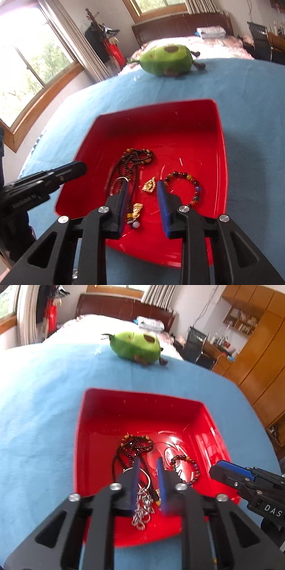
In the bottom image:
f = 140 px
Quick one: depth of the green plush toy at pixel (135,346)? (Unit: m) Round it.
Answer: around 0.37 metres
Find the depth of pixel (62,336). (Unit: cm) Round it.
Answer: around 109 centimetres
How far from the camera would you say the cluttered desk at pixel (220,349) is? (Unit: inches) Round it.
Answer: around 79 inches
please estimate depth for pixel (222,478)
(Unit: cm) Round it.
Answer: around 13 centimetres
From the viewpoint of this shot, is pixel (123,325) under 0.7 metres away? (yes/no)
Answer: no
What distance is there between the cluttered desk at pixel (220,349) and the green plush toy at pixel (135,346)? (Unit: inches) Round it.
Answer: around 102 inches
